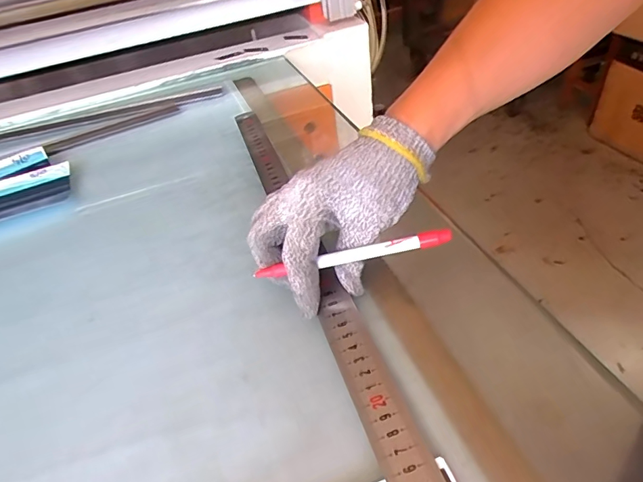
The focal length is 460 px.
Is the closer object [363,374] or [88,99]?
[363,374]

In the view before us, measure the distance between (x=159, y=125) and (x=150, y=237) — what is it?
0.26m

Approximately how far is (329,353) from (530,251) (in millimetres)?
1322

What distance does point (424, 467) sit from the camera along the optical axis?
23.2 centimetres

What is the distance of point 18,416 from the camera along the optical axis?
0.30 m

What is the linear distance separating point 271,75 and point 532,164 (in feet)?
4.20

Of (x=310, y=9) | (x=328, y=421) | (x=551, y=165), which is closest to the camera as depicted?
(x=328, y=421)

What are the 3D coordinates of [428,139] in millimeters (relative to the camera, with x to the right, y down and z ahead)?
(74, -70, 317)

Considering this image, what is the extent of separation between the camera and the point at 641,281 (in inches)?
51.44

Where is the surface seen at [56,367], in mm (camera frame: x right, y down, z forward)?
(-185, 88, 320)

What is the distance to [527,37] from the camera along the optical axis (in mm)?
316

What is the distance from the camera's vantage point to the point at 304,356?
0.30 meters

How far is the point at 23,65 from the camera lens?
0.65m

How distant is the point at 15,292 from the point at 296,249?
0.861 ft

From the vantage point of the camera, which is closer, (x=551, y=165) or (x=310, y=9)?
(x=310, y=9)

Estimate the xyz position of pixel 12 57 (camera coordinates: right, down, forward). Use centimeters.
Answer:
(-42.4, -25.2, 62.9)

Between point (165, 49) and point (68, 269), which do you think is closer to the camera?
point (68, 269)

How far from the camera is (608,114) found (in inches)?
71.46

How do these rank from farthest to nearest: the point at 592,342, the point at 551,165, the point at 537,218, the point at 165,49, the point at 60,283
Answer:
the point at 551,165, the point at 537,218, the point at 592,342, the point at 165,49, the point at 60,283

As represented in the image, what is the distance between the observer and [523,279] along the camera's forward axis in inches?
54.53

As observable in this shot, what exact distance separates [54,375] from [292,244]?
0.19 meters

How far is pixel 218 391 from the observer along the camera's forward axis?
0.974 feet

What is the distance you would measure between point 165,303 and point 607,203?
5.468 ft
